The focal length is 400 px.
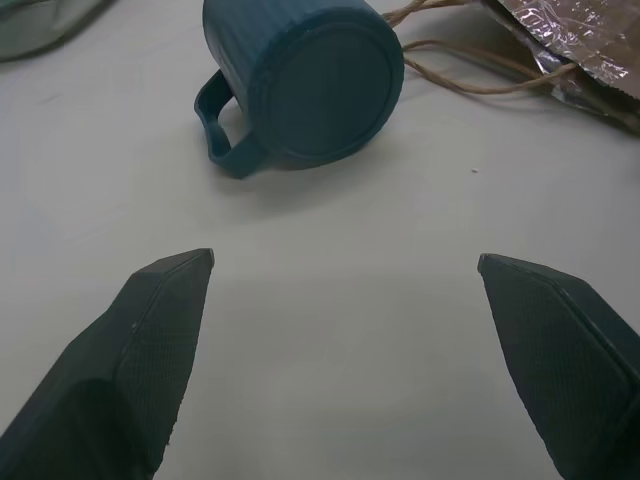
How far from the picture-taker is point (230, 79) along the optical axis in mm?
161

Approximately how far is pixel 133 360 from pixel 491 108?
0.642 ft

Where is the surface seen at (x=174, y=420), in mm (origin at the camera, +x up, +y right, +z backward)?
(-35, -28, -76)

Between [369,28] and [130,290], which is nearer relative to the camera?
[130,290]

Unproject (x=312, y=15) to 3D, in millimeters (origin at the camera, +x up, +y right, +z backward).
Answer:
(78, -2, -134)

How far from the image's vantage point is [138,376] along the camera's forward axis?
6.3 cm

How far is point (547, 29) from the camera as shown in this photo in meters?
0.18

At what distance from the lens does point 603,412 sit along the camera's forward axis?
0.06m

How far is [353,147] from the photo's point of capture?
0.581ft

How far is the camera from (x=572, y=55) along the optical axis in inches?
7.01

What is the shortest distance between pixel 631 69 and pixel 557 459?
0.18 metres

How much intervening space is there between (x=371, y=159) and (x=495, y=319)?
11.2cm

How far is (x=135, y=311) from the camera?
6.6 centimetres

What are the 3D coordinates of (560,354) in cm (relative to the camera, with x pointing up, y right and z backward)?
(-2.0, 4.3, -7.0)

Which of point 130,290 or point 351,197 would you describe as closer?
point 130,290

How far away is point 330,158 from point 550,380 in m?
0.13

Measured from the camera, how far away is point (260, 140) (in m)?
0.16

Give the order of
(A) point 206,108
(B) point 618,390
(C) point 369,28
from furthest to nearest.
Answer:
(A) point 206,108 → (C) point 369,28 → (B) point 618,390

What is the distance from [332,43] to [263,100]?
3.2 centimetres

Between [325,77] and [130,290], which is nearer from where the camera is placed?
[130,290]

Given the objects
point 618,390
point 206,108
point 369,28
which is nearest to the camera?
point 618,390

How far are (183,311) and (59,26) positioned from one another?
35.8cm

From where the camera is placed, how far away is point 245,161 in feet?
0.59
